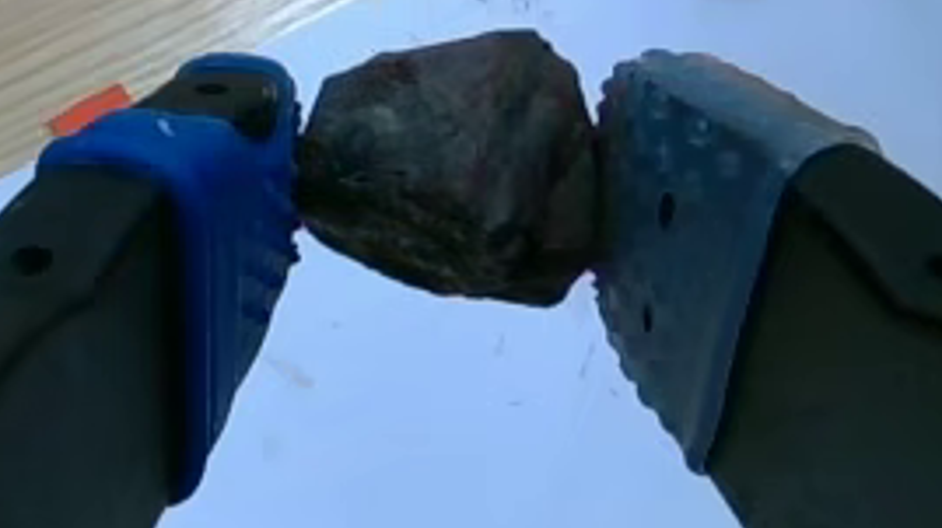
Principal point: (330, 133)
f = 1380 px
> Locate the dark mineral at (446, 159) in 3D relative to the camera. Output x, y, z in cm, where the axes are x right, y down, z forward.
(1.1, 0.2, 13.4)
